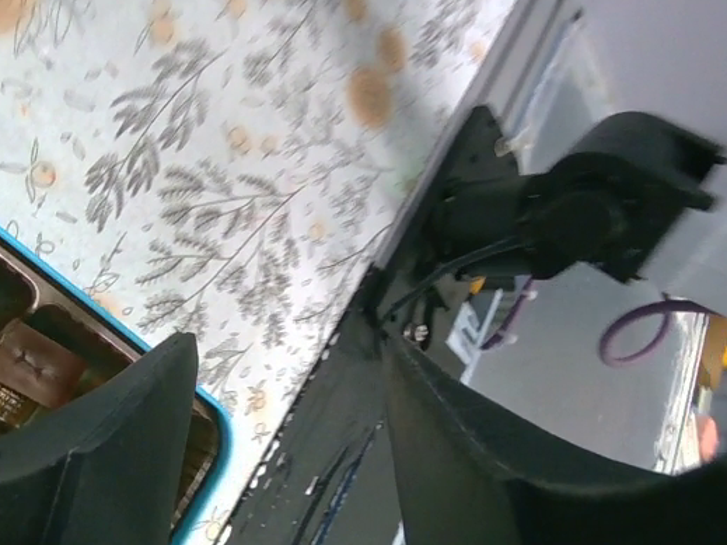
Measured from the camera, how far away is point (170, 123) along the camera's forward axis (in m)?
0.265

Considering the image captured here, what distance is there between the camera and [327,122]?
0.341 m

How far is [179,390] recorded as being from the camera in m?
0.116

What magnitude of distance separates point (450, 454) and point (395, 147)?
32.2 cm

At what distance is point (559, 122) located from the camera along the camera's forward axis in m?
0.557

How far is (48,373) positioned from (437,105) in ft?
1.027

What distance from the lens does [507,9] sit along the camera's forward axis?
49.9cm

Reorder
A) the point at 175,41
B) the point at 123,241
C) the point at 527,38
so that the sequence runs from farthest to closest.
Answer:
the point at 527,38 > the point at 175,41 > the point at 123,241

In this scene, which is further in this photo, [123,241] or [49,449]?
[123,241]

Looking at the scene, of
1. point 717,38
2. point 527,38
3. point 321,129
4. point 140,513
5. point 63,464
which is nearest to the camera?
point 63,464

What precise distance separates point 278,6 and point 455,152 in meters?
0.166

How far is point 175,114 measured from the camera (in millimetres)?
267

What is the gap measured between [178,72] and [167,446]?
0.694 feet

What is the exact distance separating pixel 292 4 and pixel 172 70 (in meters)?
0.090

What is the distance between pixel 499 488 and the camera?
63mm

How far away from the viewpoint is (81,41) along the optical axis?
23.4 centimetres

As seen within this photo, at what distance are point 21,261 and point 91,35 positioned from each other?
11.9 centimetres

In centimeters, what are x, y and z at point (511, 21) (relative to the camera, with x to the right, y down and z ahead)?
(11.9, -20.4, 50.3)

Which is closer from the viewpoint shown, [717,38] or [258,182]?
[258,182]

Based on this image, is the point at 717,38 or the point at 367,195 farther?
the point at 717,38

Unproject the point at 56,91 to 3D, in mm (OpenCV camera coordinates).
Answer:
(-122, -72, 227)

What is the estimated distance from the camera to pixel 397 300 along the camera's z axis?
1.218 feet

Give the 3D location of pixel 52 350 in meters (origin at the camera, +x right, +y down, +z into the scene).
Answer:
(-0.107, 0.027, 0.196)
